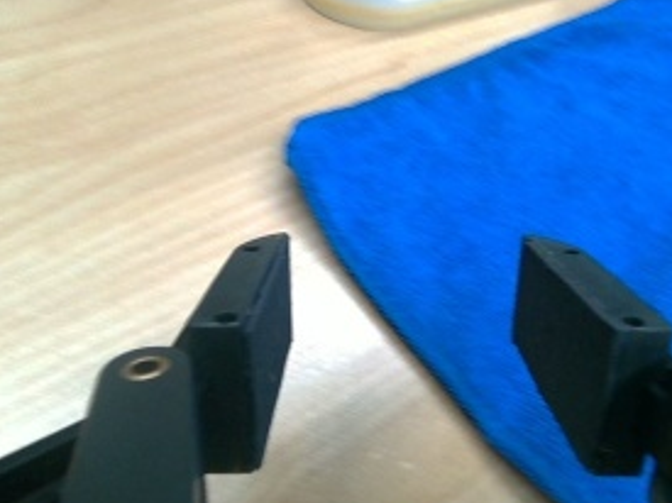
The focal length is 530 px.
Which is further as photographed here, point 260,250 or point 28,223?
point 28,223

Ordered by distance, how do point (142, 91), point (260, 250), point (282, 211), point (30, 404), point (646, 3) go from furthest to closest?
point (646, 3), point (142, 91), point (282, 211), point (30, 404), point (260, 250)

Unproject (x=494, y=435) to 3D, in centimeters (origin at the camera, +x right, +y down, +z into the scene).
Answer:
(3.8, 4.5, 12.7)

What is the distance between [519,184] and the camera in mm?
181

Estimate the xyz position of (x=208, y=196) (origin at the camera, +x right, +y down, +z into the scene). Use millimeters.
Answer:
(-40, -17, 168)

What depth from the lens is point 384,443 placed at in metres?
0.127

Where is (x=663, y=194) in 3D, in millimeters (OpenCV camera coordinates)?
(117, -21, 185)

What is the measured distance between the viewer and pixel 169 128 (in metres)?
0.185

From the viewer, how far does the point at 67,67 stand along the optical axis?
0.654 ft

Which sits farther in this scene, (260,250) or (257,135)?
(257,135)

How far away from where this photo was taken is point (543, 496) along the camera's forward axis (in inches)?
4.84

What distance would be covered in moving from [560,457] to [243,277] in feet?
0.300

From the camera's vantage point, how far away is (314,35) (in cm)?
23.1

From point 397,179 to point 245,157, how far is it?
5.2 cm

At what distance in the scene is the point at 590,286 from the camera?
0.080 meters

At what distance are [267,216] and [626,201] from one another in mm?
124

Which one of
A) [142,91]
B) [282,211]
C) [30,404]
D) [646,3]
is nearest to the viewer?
[30,404]

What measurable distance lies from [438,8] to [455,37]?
0.053ft

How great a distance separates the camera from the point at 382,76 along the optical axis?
0.713ft

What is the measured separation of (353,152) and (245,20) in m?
0.098

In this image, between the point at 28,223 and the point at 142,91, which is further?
the point at 142,91

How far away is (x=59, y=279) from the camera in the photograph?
14.5 cm
